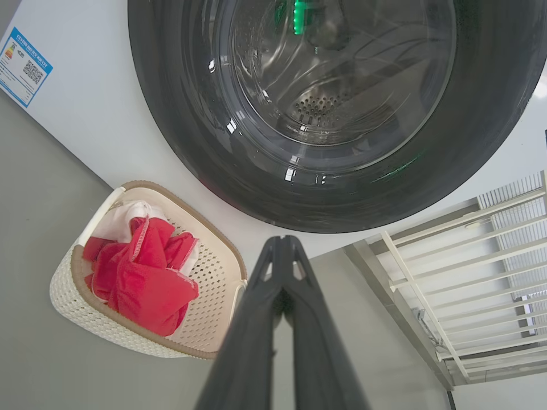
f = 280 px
what is distance of the spot at 160,221 to the camera 18 in
Say whether the spot at 65,159 sits closer to the lens than the spot at 101,44 does. Write 1 for yes and 0 for no. 0
I need to know: is the spot at 130,62 over 8 in from the camera? Write 1 for yes and 0 for no. 1
How far does the spot at 198,324 lie from the point of view of this shot? 20 in
What distance separates the spot at 499,249 from the camera? 60 in
i need the depth for the spot at 27,101 17 in
Roughly how far is the spot at 160,221 from the spot at 27,101 in the actual scene? 11 in
